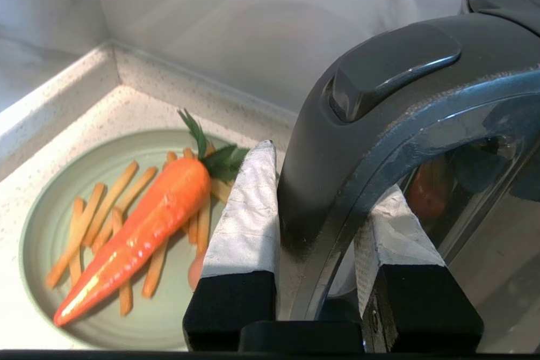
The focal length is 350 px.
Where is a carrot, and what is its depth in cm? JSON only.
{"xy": [73, 244], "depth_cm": 26.9}
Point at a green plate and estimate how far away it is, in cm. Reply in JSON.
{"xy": [148, 330], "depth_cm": 24.8}
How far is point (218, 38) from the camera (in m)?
0.329
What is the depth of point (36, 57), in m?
0.308
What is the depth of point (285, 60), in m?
0.318
